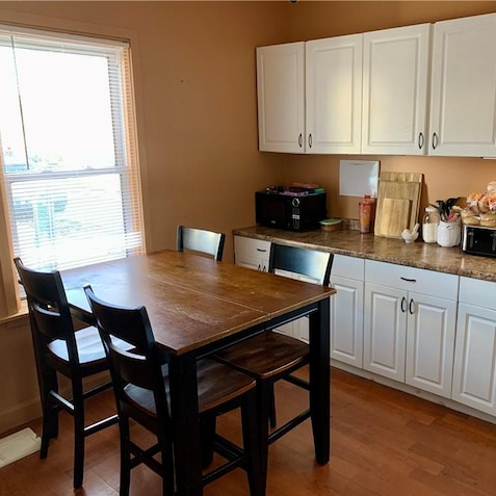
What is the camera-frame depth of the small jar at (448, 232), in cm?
298.2
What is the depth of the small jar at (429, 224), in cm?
312.5
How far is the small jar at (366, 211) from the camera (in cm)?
345.3
